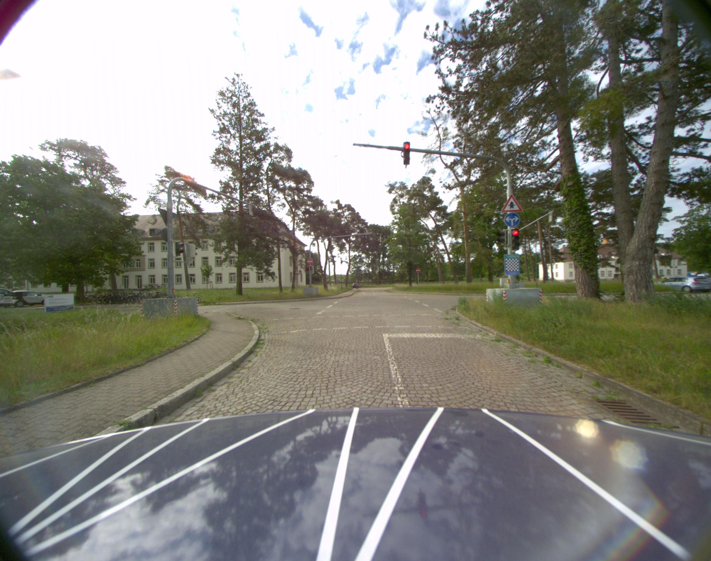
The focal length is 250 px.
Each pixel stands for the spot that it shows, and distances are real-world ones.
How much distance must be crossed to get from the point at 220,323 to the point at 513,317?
11201 millimetres

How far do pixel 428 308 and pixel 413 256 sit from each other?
2346 centimetres

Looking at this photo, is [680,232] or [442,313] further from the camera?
[680,232]

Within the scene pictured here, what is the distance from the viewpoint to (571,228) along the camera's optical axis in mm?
10500

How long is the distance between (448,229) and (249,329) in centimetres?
3409

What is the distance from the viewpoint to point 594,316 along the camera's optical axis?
24.8 feet

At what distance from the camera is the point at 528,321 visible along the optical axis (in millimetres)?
6733

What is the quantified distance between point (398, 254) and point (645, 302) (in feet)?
111

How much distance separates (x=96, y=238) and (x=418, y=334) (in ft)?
95.0

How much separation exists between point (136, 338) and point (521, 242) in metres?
73.0

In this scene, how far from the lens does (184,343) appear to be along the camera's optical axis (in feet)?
22.0

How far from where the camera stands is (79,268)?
2369 cm

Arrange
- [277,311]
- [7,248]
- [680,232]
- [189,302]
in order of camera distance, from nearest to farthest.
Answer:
[189,302] < [277,311] < [7,248] < [680,232]

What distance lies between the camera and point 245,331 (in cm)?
933

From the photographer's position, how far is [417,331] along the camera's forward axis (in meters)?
8.42

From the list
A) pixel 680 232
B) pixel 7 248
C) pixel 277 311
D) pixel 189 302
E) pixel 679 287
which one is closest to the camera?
pixel 189 302

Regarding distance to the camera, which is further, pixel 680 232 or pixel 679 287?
pixel 680 232

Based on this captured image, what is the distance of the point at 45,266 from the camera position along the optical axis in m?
20.7

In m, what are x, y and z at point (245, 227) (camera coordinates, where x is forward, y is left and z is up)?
(26.21, 11.74, 5.87)

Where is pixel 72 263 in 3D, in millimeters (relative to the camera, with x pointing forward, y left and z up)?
(22458, 25612, 1797)

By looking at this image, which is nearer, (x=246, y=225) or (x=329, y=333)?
(x=329, y=333)

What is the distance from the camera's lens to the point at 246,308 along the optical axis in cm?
1742

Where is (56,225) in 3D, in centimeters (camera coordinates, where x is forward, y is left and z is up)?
(2187, 2633, 502)
